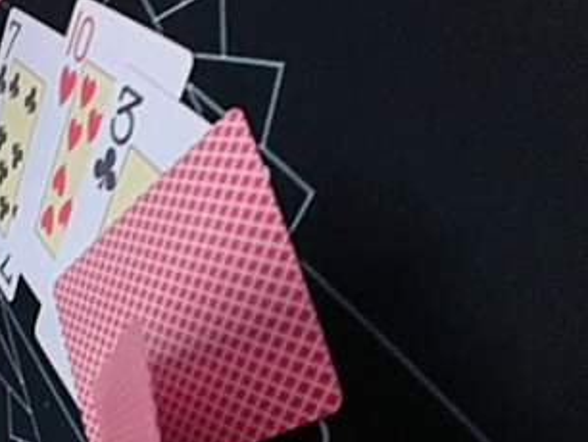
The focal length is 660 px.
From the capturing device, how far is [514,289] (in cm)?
9.2

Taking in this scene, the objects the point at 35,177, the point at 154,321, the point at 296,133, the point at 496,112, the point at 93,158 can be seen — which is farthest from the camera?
the point at 35,177

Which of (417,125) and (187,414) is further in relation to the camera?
(187,414)

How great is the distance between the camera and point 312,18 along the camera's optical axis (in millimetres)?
121

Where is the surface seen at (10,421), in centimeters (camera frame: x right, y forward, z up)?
(-9.7, 20.5, -6.9)

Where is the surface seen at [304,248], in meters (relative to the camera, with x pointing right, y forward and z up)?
(0.002, 0.120, -0.005)

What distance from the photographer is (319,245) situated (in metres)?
0.117

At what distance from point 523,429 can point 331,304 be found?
0.040 m

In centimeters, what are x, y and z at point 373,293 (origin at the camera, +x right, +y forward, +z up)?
(1.3, 10.9, -1.2)

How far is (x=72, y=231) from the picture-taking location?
0.580 feet

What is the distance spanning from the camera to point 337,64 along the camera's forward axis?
116mm

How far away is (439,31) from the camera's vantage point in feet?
0.336

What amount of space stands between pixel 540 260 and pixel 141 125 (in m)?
0.102

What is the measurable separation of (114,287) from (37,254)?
46 mm

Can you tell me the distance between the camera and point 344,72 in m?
0.115

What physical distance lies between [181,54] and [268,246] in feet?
0.171

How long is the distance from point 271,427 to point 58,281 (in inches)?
3.52

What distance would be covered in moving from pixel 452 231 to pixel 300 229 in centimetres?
3.1

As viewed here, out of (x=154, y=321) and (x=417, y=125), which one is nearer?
(x=417, y=125)

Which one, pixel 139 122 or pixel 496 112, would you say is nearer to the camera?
pixel 496 112

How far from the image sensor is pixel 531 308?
9.0cm

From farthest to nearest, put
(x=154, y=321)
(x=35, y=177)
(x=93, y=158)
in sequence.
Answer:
(x=35, y=177) > (x=93, y=158) > (x=154, y=321)

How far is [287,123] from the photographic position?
12.5cm
